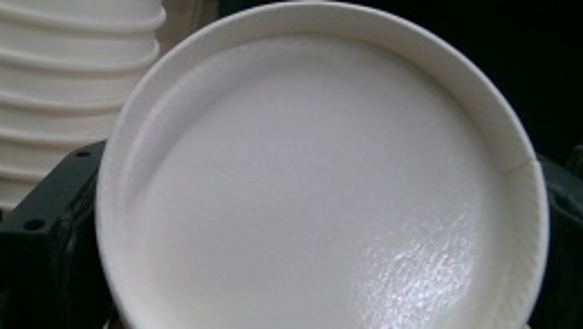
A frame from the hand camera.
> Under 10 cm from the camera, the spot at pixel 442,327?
Yes.
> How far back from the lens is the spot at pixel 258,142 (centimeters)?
9.4
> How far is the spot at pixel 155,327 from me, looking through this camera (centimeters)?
7.9
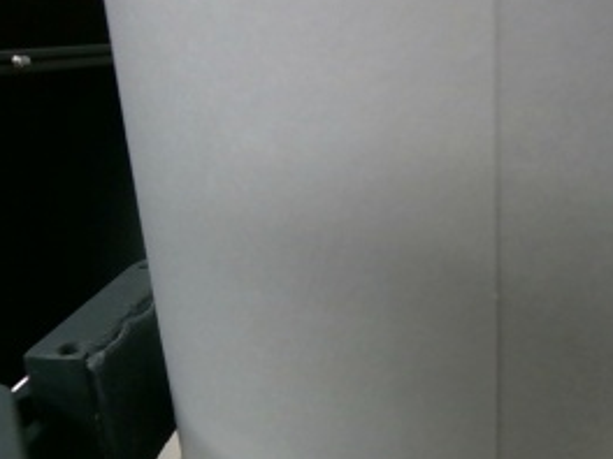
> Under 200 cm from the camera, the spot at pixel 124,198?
Yes.
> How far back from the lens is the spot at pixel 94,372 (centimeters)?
7.0
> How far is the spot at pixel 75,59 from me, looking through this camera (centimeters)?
98.9
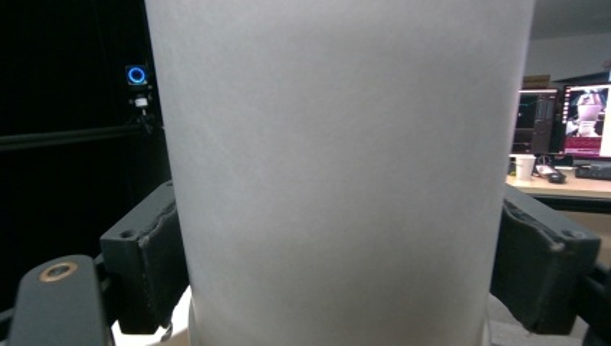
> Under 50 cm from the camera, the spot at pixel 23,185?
No.
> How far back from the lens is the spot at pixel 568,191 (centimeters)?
116.7
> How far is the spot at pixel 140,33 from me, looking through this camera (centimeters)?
123.5
